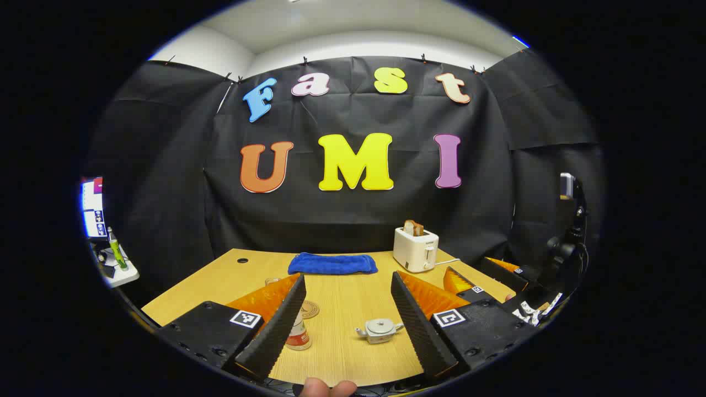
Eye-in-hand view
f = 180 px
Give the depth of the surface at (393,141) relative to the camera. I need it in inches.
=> It's about 28.0 in away.
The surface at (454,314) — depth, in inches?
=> Maybe 2.3 in.
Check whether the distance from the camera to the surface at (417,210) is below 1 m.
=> yes
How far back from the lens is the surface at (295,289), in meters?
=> It's 0.110 m away.
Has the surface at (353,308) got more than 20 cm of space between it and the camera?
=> yes
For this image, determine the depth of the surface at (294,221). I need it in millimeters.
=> That's 717 mm.
